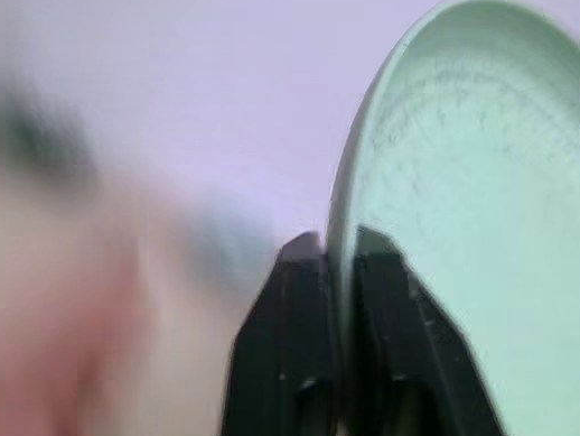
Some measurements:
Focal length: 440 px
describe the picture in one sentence A black two-fingered gripper pinches the edge of a pale mint-green plate, with a very blurry lavender, pink and beige background behind it.
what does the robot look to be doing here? The gripper is holding a plate by its rim, probably to move it somewhere.
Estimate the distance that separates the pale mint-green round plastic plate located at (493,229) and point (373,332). Approximately 95 mm.
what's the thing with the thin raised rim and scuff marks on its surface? a pale green plate
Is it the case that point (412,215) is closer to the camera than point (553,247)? Yes.
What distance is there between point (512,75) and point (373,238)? Approximately 110 mm.
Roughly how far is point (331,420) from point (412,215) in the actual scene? Approximately 78 mm.
